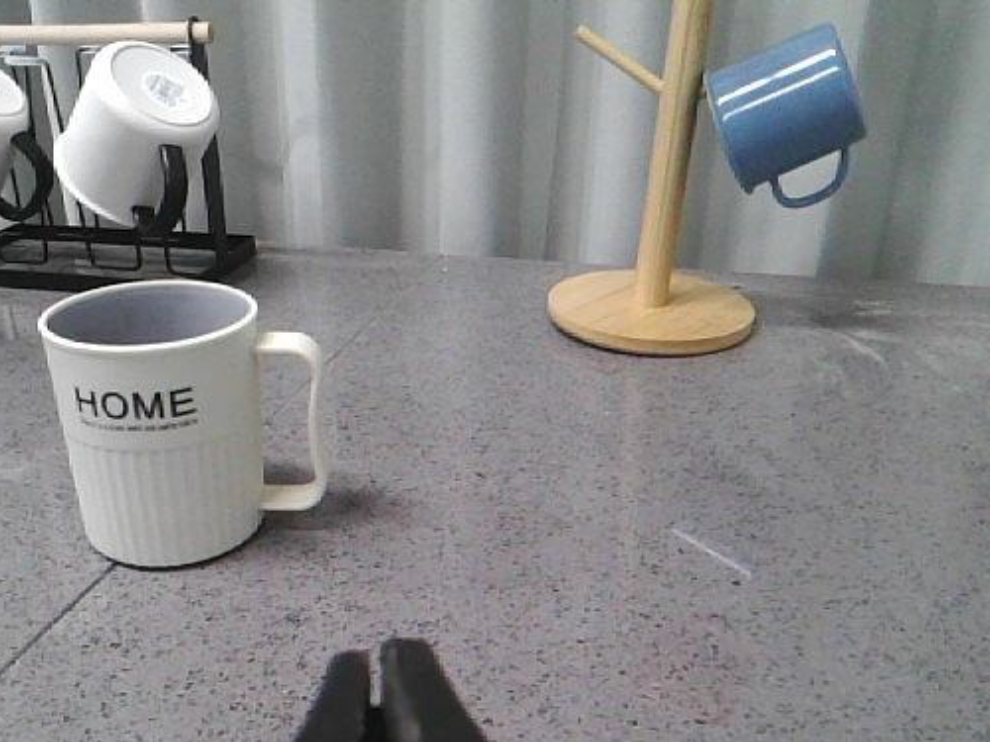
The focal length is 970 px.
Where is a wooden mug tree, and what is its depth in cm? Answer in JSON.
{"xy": [658, 311], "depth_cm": 61.6}
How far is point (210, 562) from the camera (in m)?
0.40
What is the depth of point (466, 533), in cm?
41.5
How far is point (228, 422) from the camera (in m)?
0.37
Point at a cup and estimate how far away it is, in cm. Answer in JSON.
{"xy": [153, 357], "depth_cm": 34.4}
